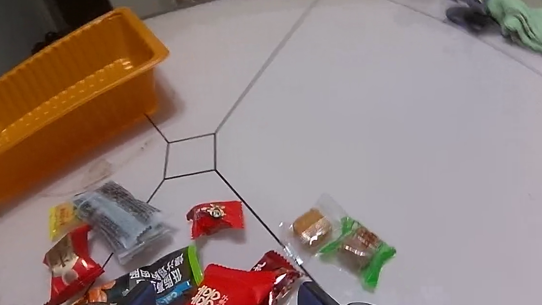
Question: Which of the darker red wrapper or the small red candy near (216, 218) leaves more empty space between itself and the bottom of the image?
Answer: The small red candy.

Question: Which is safer from a crop that removes the bottom part of the photo, the small red candy near (216, 218) or the darker red wrapper?
Answer: The small red candy.

